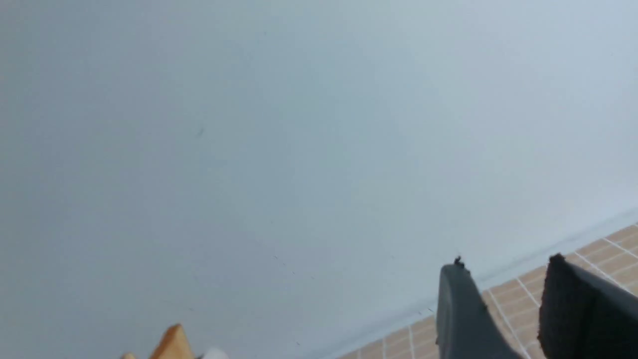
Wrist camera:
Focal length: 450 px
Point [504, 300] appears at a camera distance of 68.6 cm.
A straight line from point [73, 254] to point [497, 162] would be 73.0 cm long.
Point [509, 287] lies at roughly 71.5 cm from the camera.
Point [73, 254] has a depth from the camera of 78.0 cm.
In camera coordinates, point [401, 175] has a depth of 74.1 cm.
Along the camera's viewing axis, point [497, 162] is 73.4 cm out.
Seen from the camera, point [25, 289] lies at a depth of 80.1 cm.
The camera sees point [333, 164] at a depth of 73.6 cm.
